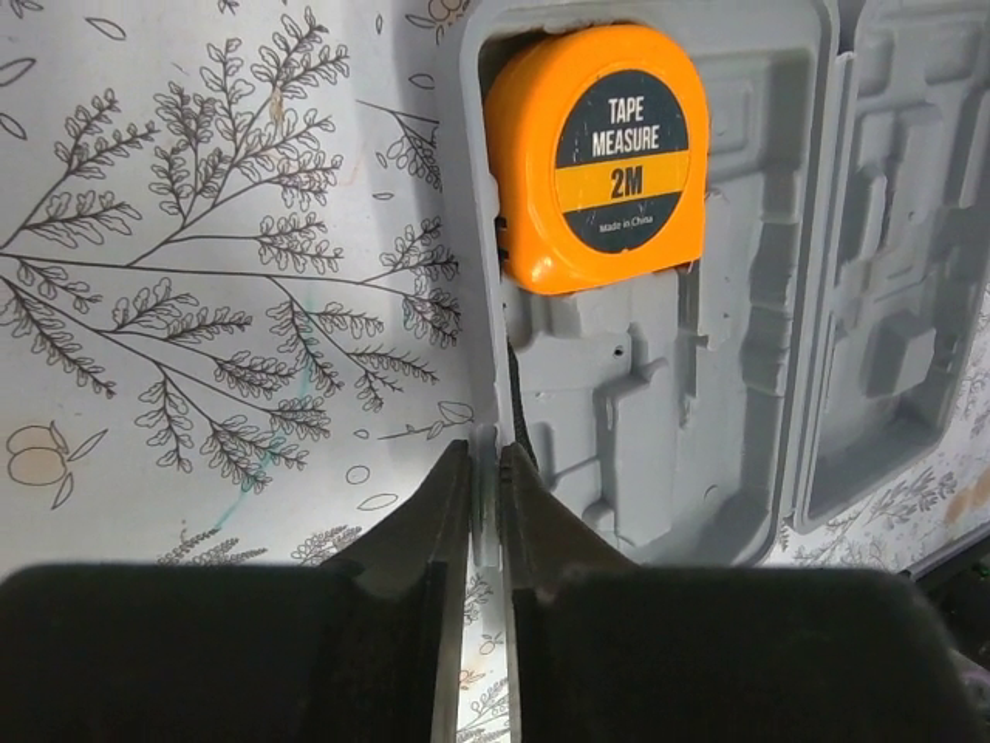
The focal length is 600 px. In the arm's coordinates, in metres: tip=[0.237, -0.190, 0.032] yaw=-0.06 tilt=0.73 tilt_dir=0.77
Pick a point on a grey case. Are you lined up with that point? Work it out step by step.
Grey case: pixel (709, 401)
Going straight down, the gripper lands at: (441, 420)
Offset right in the image ≈ 0.101 m
Offset up in the image ≈ -0.012 m (as if seen from straight overhead; perspective puts the point's pixel above the landing spot)
Image right, in the arm's axes = (cos(yaw), sin(yaw)) = (cos(-0.06), sin(-0.06)) = (0.998, -0.060)
Image up, in the arm's axes = (-sin(yaw), cos(yaw)) = (0.060, 0.998)
Move = offset right · image right + offset up · image up = 0.101 · (0.998, -0.060) + (-0.012) · (0.060, 0.998) = (0.100, -0.018) m
Goal = tip + move = (0.237, -0.190) + (0.100, -0.018) = (0.337, -0.208) m
Distance to move = √(0.100² + (-0.018)²) = 0.102 m
Lined up (within 0.02 m)? 0.102 ≥ 0.02, so no
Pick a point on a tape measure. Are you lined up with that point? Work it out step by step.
Tape measure: pixel (596, 115)
Going straight down, the gripper lands at: (441, 420)
Offset right in the image ≈ 0.024 m
Offset up in the image ≈ 0.079 m
Image right, in the arm's axes = (cos(yaw), sin(yaw)) = (cos(-0.06), sin(-0.06)) = (0.998, -0.060)
Image up, in the arm's axes = (-sin(yaw), cos(yaw)) = (0.060, 0.998)
Move = offset right · image right + offset up · image up = 0.024 · (0.998, -0.060) + 0.079 · (0.060, 0.998) = (0.029, 0.077) m
Goal = tip + move = (0.237, -0.190) + (0.029, 0.077) = (0.266, -0.113) m
Distance to move = √(0.029² + 0.077²) = 0.082 m
Lined up (within 0.02 m)? 0.082 ≥ 0.02, so no
